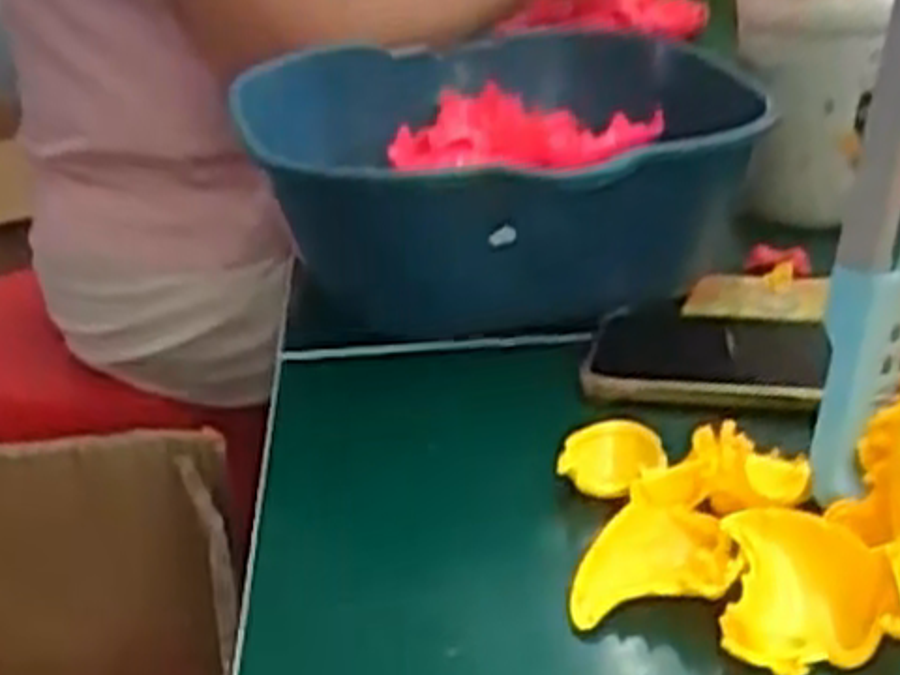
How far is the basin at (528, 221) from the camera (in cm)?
71.3
